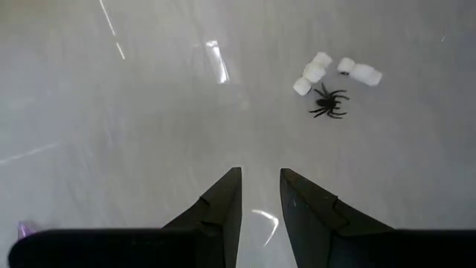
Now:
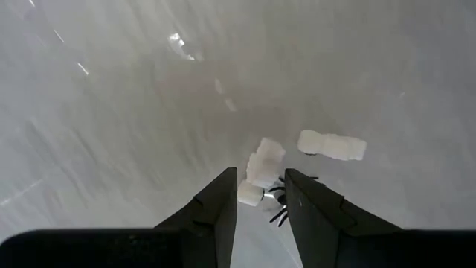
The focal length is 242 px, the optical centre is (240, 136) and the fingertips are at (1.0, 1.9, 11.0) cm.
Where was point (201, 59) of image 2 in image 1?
out of view
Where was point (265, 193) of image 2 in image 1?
[312, 89]
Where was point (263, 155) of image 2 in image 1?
[318, 59]
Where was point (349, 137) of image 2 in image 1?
[372, 68]
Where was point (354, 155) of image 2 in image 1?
[373, 80]
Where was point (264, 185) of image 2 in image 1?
[314, 78]
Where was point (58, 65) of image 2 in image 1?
out of view
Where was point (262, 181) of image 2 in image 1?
[313, 74]
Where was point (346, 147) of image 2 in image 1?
[369, 71]
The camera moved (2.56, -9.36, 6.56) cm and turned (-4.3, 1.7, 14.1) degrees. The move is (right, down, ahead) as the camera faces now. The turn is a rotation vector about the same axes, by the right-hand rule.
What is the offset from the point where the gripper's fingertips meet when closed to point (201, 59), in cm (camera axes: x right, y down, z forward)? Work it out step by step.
In image 1: out of view, so can't triangulate
Depth by eye ≈ 11.2 cm
Right of the camera = (x - centre x) × depth / focal length = (201 - 240) × 11.2 / 242 = -1.8 cm
Down from the camera = (y - centre y) × depth / focal length = (59 - 136) × 11.2 / 242 = -3.6 cm
From the fingertips = (right, down, depth) - fingertips = (-1.8, -3.6, 11.2) - (1.0, 1.9, 11.0) = (-2.8, -5.5, 0.2) cm
Between the fingers? no
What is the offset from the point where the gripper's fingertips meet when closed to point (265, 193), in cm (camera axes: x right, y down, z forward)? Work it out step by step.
In image 1: (312, 89)
Lens distortion: small
Corrected for the turn = (312, 89) rotated by (4.3, -1.7, -14.1) degrees = (290, 55)
Disparity in y = 55 - 193 = -138 px
Pixels from centre = 55 - 136 = -81 px
Depth = (focal length × move down - pixels from centre × move ahead) / disparity = (242 × (-9.36) - (-81) × 6.56) / (-138) = (-2265.12 - (-531.36)) / (-138) = -1733.76 / (-138) = 12.6 cm
Right of the camera = (x - centre x) × depth / focal length = (265 - 240) × 12.6 / 242 = 1.3 cm
Down from the camera = (y - centre y) × depth / focal length = (193 - 136) × 12.6 / 242 = 3.0 cm
From the fingertips = (right, down, depth) - fingertips = (1.3, 3.0, 12.6) - (1.0, 1.9, 11.0) = (0.3, 1.1, 1.6) cm
Between the fingers? maybe
